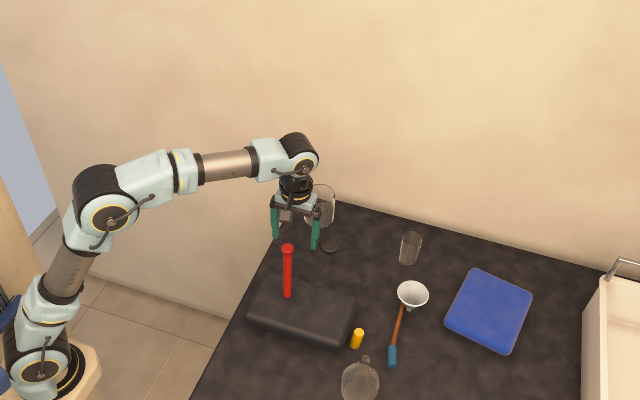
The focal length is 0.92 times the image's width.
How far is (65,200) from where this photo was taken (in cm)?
234.9

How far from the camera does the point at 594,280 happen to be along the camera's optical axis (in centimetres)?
165.8

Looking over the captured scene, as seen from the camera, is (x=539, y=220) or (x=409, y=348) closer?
(x=409, y=348)

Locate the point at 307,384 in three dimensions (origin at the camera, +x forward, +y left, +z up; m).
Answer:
(1.394, 0.030, -0.437)

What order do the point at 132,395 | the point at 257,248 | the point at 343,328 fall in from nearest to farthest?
the point at 343,328
the point at 257,248
the point at 132,395

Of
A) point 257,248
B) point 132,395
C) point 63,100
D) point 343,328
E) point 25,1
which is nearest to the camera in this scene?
point 343,328

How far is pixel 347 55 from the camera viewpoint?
4.889 feet

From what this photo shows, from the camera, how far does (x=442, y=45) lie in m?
1.39

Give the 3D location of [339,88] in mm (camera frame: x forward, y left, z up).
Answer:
(1565, -52, 296)

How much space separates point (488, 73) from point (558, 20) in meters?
0.19

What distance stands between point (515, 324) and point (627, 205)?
1.390ft

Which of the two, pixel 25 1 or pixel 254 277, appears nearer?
pixel 254 277

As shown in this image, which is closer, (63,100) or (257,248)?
(63,100)

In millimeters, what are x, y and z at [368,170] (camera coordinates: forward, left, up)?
(1726, -142, 86)

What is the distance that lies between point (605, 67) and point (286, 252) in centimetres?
82.0

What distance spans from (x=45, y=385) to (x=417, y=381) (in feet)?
2.70

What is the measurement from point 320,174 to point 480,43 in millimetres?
642

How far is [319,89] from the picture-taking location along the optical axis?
158.8 centimetres

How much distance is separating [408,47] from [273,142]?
50.6 centimetres

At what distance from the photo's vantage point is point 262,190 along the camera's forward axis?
6.341 feet

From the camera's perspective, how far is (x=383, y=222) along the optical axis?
5.839 feet

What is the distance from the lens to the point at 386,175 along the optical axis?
5.630 feet

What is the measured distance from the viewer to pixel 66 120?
79.38 inches
